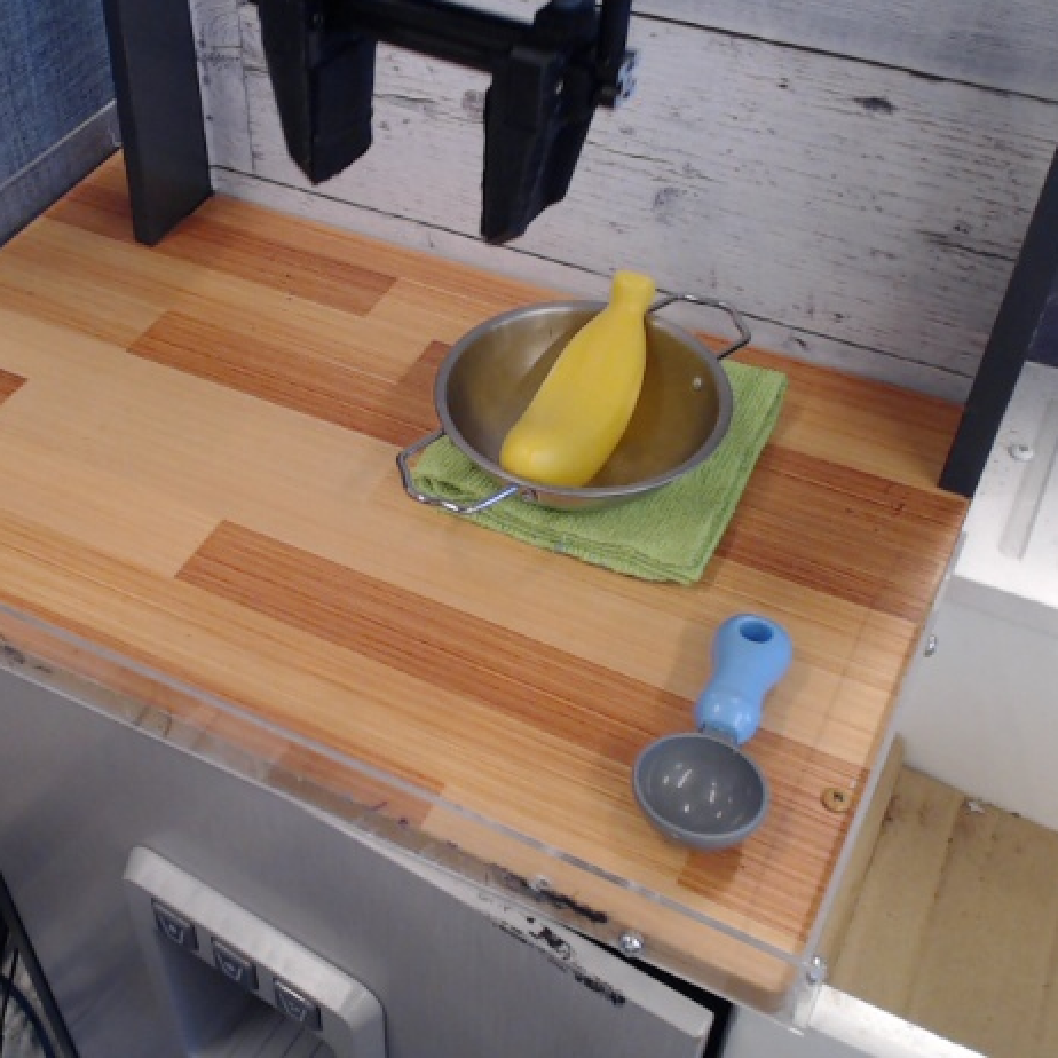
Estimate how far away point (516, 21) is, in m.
0.312
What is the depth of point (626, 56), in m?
0.300
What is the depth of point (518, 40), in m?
0.306
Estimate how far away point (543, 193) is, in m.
0.339
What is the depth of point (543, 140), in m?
0.307
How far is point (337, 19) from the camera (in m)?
0.329
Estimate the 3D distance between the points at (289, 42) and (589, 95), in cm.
7.5
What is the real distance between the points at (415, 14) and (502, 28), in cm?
2.1
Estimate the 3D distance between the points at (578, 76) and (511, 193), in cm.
3.1
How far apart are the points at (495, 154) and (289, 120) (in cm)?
6.0
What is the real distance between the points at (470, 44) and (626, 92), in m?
0.037
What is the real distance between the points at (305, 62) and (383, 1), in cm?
2.4
